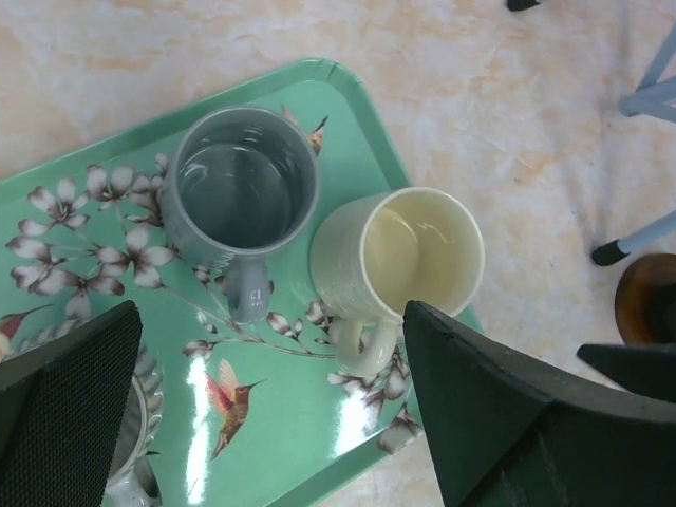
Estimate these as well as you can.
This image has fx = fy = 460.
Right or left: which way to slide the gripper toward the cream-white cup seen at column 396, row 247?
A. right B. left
A
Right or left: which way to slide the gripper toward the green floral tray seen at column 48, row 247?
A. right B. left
B
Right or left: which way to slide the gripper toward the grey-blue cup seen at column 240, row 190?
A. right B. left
B
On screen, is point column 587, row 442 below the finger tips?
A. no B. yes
B
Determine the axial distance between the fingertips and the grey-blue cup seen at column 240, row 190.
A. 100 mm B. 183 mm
B
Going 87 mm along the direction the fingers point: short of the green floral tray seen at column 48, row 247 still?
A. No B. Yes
B
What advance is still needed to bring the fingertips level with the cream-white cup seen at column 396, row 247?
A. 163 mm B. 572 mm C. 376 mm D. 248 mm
A
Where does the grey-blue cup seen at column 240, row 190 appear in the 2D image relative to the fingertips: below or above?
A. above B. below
A
